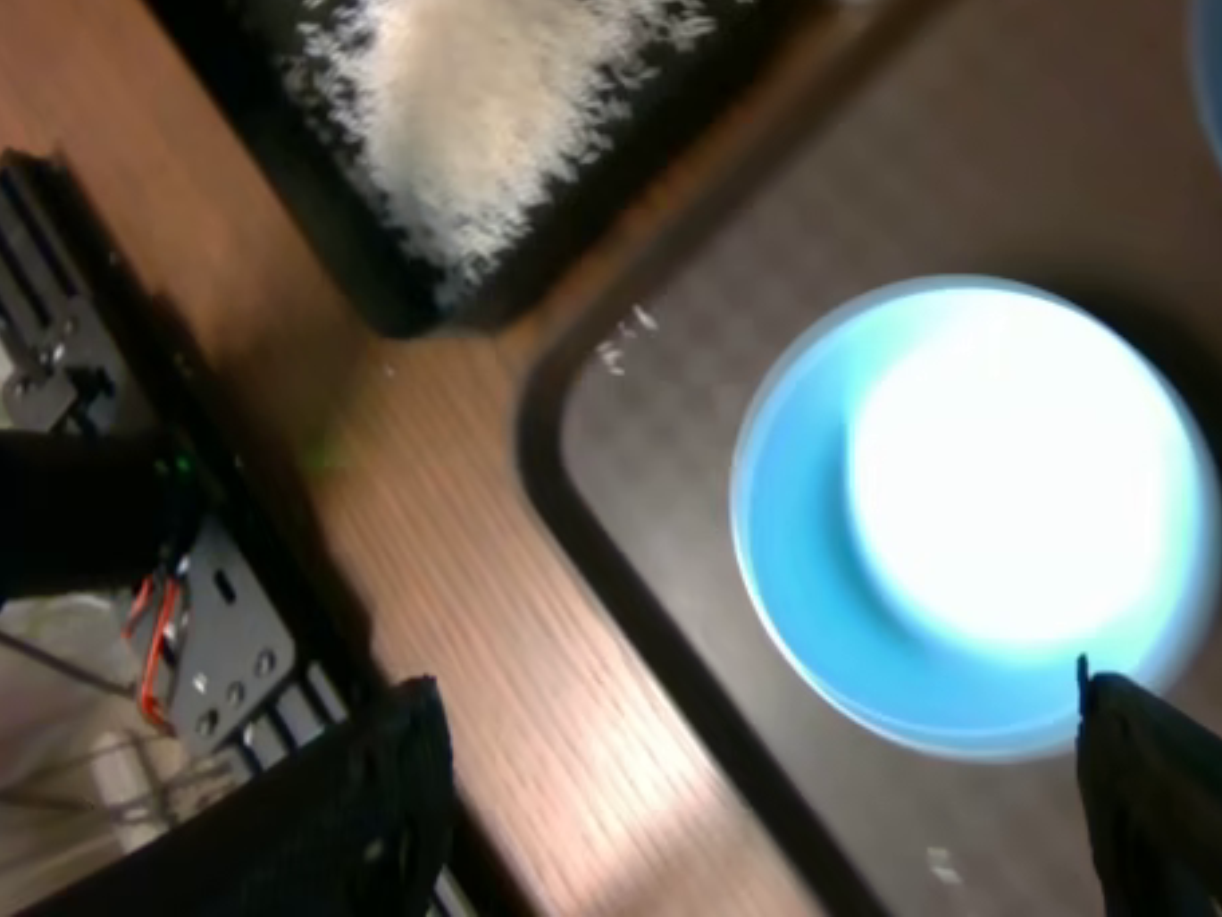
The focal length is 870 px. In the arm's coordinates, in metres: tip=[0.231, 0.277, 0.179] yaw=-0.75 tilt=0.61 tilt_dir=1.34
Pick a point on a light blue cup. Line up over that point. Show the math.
Light blue cup: at (971, 703)
Where the gripper would land: (941, 600)
Error right in the image ≈ 0.010 m
Error up in the image ≈ -0.026 m
Image right, in the arm's axes = (cos(yaw), sin(yaw)) = (cos(-0.75), sin(-0.75)) = (0.732, -0.682)
Image up, in the arm's axes = (-sin(yaw), cos(yaw)) = (0.682, 0.732)
Move = error right × image right + error up × image up = 0.010 × (0.732, -0.682) + (-0.026) × (0.682, 0.732) = (-0.010, -0.026) m
New position = tip + move = (0.231, 0.277) + (-0.010, -0.026) = (0.221, 0.251) m
Distance to move = √((-0.010)² + (-0.026)²) = 0.028 m
Lined up before the move (within 0.02 m)? 0.028 ≥ 0.02, so no
